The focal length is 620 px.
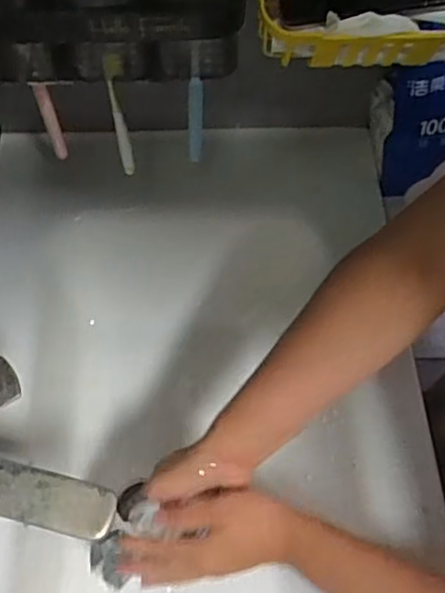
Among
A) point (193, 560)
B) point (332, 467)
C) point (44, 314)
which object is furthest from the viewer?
point (44, 314)

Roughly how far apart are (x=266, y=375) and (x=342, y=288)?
0.093 meters

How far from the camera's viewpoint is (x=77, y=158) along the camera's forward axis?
0.718 metres

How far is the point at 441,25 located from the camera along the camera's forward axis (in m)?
0.493

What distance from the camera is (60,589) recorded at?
2.066 feet

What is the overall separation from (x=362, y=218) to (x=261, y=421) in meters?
0.335

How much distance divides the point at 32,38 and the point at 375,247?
296mm

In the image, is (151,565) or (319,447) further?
(319,447)

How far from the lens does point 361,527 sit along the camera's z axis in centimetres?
60.0

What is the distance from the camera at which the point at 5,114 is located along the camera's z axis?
0.695 m

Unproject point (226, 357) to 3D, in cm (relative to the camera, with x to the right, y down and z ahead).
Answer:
(0.4, 7.0, 74.3)

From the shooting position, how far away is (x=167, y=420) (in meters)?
0.723

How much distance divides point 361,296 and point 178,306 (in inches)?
13.37

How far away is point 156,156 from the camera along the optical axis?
2.312ft

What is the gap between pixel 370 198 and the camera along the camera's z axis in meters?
0.734

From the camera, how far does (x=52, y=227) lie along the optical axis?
69.2 cm

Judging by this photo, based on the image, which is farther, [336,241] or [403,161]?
[336,241]

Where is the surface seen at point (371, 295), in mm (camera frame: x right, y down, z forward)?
(106, -2, 451)

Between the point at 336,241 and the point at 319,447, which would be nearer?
the point at 319,447

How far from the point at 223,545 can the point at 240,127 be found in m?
0.459

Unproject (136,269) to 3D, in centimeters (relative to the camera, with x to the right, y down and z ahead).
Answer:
(-10.3, -3.3, 73.3)

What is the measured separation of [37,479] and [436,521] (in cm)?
35.4

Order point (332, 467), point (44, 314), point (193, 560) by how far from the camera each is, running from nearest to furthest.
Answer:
1. point (193, 560)
2. point (332, 467)
3. point (44, 314)
